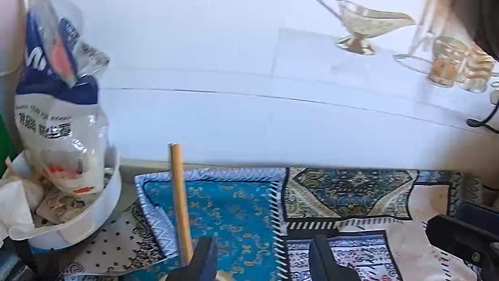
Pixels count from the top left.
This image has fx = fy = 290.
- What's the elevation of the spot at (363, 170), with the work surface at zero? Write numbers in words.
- six centimetres
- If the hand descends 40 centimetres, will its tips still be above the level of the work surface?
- nope
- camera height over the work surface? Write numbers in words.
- thirty-five centimetres
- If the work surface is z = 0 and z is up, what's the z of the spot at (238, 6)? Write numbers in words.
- twenty-nine centimetres
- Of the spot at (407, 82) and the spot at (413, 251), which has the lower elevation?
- the spot at (413, 251)
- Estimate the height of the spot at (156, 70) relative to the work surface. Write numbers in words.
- twenty centimetres
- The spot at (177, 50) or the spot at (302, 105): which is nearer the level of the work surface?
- the spot at (302, 105)
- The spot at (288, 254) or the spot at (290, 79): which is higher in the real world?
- the spot at (290, 79)
